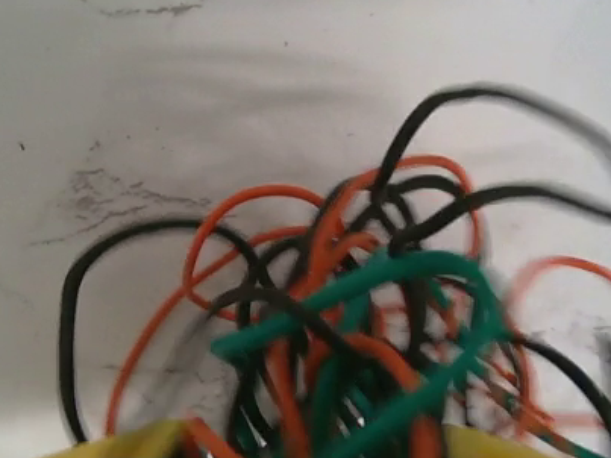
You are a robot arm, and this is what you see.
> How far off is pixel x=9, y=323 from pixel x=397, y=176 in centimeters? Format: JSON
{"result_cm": 8.8}
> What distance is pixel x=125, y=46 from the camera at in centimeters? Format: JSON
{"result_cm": 11.6}
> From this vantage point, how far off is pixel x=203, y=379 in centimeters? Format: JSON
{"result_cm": 12.7}
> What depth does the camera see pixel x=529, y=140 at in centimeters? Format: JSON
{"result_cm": 15.3}
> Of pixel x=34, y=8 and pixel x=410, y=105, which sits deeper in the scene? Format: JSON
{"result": "pixel x=410, y=105"}
